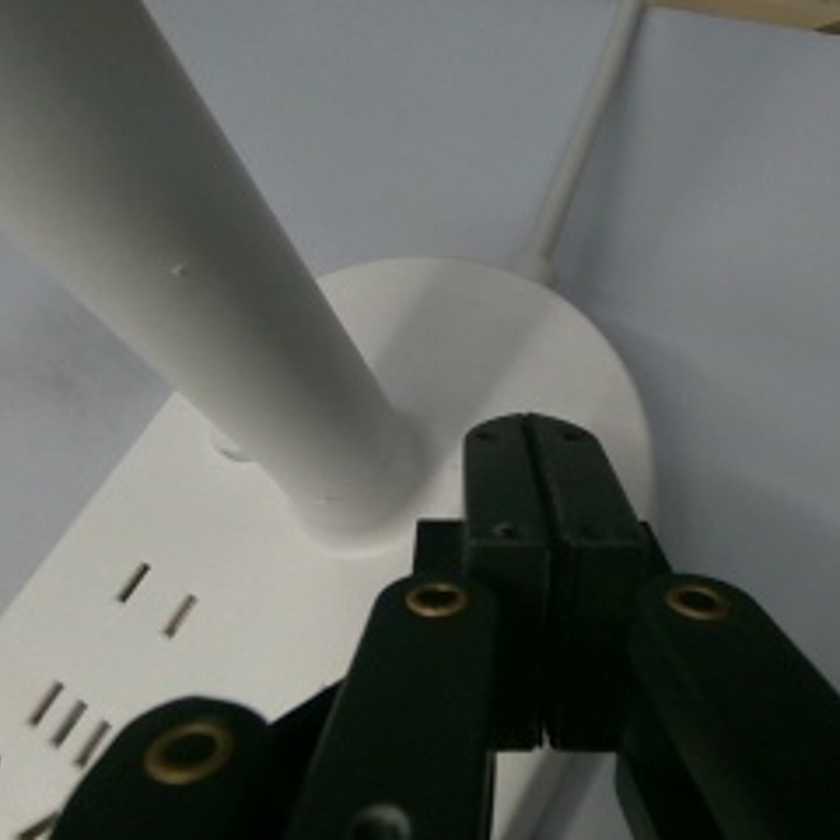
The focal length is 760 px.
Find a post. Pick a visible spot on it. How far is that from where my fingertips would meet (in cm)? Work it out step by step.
Where the fingertips would meet: pixel (506, 478), depth ≈ 11.2 cm
Post: pixel (141, 246), depth ≈ 6.8 cm
Ahead = object depth - fingertip depth = 6.8 - 11.2 = -4.4 cm
Right of the fingertips ≈ -3.6 cm
Down from the fingertips ≈ -2.4 cm
Total distance = sqrt(ahead^2 + right^2 + down^2) = sqrt((-4.4)^2 + (-3.6)^2 + (-2.4)^2) = 6.2 cm
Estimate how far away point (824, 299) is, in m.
0.159
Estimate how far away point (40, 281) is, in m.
0.224
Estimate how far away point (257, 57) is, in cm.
24.7
